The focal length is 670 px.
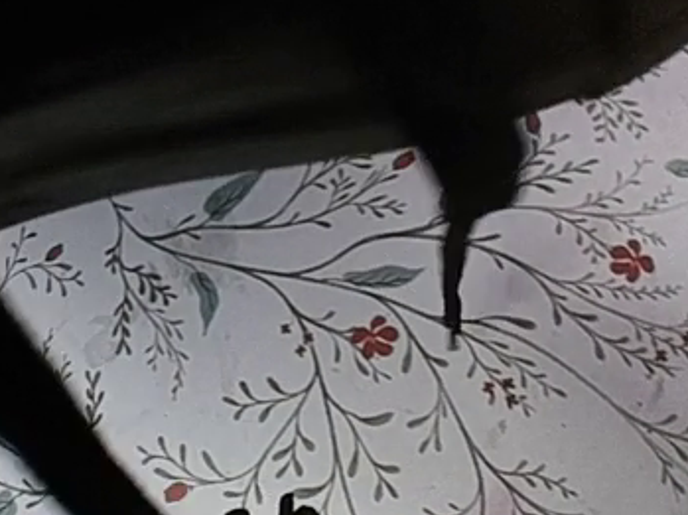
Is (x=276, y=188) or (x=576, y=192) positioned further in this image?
(x=276, y=188)

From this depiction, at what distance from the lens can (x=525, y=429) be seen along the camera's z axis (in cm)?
19.8

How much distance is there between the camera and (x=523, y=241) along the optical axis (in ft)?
0.720

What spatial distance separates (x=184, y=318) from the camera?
257mm

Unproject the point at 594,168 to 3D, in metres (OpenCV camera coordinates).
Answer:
(0.086, -0.029, 0.219)

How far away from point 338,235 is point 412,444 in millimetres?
81

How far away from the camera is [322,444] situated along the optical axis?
21.9 cm

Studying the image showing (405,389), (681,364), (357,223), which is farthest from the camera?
(357,223)

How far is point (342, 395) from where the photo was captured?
0.223m

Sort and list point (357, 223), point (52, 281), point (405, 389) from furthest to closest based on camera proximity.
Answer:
1. point (52, 281)
2. point (357, 223)
3. point (405, 389)

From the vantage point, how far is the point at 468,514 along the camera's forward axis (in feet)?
0.638

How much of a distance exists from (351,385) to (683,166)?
0.134 m

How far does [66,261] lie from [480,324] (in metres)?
0.189

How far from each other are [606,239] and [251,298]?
0.128 metres

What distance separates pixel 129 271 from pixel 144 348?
37 mm

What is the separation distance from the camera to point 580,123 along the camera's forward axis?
0.742 feet

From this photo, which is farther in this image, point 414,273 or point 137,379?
point 137,379

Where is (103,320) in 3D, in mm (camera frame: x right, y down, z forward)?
(-101, 28, 270)

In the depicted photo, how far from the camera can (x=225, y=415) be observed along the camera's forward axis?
0.772 feet

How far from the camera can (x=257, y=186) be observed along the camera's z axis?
0.267 m

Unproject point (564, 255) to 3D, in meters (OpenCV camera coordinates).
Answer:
(0.072, 0.000, 0.213)

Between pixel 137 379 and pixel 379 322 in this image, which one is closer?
pixel 379 322

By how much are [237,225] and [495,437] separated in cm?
12.9
